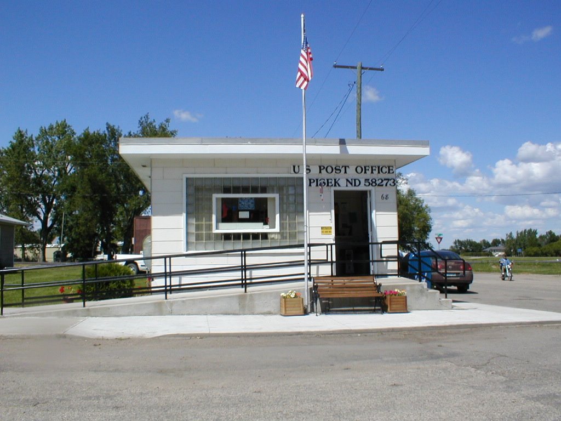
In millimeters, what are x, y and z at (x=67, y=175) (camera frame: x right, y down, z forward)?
(-24874, -4130, 63094)

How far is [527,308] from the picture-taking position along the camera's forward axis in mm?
14406

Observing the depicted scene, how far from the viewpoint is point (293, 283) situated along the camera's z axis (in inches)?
526

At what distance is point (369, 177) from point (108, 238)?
52076 mm

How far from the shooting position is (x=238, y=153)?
13.4m

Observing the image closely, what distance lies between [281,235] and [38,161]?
6101 centimetres

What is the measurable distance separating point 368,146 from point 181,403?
9.70 m

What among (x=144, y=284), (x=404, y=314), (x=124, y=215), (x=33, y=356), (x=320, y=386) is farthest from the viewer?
(x=124, y=215)

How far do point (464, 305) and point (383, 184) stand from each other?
3.90 meters

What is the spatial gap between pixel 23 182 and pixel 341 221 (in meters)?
59.9

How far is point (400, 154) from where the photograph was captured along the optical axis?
1411 centimetres

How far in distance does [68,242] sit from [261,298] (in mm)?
56702

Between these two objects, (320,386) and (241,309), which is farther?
(241,309)

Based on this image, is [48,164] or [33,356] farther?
[48,164]

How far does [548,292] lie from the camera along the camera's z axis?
21000mm

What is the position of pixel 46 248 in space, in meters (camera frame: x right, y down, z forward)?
(-34.22, 5.56, 78.88)

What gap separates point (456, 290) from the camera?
2208 centimetres

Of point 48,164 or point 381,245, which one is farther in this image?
point 48,164

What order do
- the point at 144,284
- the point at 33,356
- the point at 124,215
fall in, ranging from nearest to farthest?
the point at 33,356 < the point at 144,284 < the point at 124,215

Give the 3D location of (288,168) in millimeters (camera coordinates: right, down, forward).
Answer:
(209, -1103, 14211)

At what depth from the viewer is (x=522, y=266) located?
45156 mm

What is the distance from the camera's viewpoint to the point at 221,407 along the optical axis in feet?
18.4

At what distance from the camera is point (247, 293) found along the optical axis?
12242 millimetres
